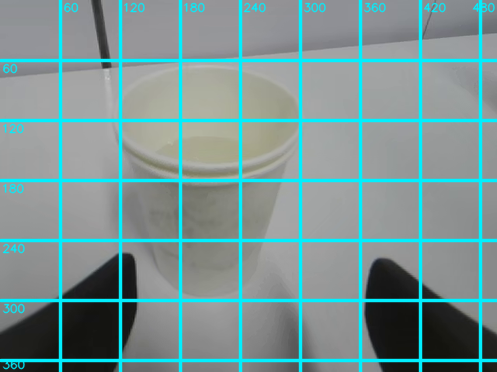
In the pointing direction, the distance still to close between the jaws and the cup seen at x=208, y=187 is 0.7 cm.
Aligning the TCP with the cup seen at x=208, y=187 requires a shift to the left.
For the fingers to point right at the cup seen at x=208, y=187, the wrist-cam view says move up.
